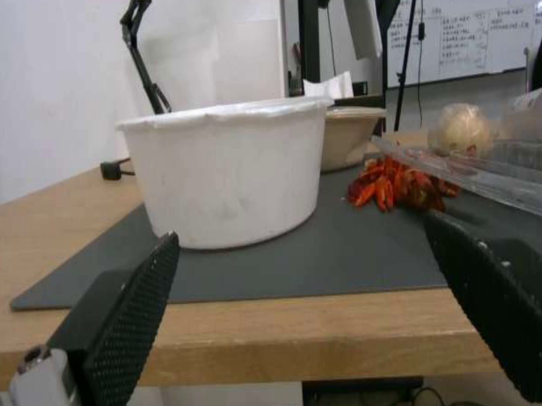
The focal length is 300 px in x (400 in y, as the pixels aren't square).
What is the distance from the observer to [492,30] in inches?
85.66

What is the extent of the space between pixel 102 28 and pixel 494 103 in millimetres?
2906

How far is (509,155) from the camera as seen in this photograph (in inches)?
14.04

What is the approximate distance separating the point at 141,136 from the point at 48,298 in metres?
0.117

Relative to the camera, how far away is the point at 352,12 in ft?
4.352

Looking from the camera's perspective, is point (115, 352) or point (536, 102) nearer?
point (115, 352)

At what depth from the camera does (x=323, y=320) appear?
0.576ft

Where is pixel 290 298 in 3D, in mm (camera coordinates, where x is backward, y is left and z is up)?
(-197, -13, -48)

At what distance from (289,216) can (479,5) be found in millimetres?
2646

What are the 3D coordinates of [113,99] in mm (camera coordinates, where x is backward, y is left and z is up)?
(-798, 425, 210)

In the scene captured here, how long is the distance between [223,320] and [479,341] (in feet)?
0.471

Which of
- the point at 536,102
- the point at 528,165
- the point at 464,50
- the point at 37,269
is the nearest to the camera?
the point at 37,269

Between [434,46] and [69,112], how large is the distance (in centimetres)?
241.0

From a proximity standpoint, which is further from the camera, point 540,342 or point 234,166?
point 234,166

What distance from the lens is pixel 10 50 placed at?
2.551ft

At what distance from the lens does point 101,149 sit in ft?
2.719

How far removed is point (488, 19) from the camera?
2159 mm

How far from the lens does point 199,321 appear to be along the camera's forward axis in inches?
7.35

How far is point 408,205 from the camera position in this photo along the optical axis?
12.13 inches

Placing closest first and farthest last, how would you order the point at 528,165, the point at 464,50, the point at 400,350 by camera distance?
the point at 400,350, the point at 528,165, the point at 464,50

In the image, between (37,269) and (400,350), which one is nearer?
(400,350)

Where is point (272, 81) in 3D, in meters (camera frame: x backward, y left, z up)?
(-0.723, -0.004, 0.222)

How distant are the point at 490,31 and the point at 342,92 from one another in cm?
221.1
